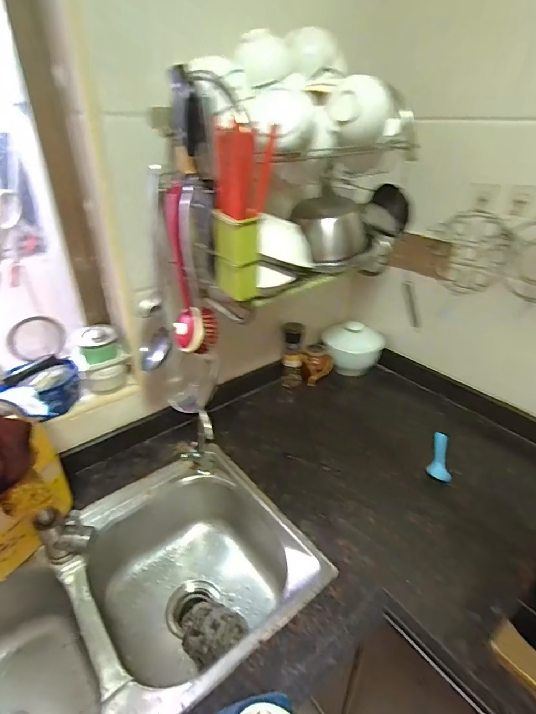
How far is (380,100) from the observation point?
61.6cm

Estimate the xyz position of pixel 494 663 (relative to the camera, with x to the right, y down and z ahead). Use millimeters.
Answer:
(318, 430, 552)

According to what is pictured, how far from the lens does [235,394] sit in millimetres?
1066

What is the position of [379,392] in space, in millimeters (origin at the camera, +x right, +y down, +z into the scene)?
(315, 100, 1116)

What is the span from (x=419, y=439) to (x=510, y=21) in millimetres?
920

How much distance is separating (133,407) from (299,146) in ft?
2.052

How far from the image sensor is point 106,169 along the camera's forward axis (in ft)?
2.185

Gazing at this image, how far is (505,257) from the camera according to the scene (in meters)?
0.844

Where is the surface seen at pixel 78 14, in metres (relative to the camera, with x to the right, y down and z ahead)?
(-0.266, -0.482, 0.552)

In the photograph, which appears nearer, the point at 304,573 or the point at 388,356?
the point at 304,573

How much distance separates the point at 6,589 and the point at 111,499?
221mm

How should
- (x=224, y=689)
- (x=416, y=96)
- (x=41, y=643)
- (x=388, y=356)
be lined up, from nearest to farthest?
(x=224, y=689) < (x=41, y=643) < (x=416, y=96) < (x=388, y=356)

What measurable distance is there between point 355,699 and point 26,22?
1638 mm

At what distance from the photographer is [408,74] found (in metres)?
0.903

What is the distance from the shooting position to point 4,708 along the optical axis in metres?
0.662

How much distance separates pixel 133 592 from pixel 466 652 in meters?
0.610

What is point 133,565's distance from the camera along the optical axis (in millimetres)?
821

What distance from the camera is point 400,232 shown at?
0.858 metres

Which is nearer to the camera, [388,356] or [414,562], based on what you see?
[414,562]

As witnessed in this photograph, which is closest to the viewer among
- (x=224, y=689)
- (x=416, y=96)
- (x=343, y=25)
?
(x=224, y=689)

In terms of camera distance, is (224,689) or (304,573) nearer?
(224,689)

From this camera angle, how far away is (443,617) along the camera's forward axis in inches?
24.23

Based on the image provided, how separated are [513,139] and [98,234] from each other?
2.884 ft
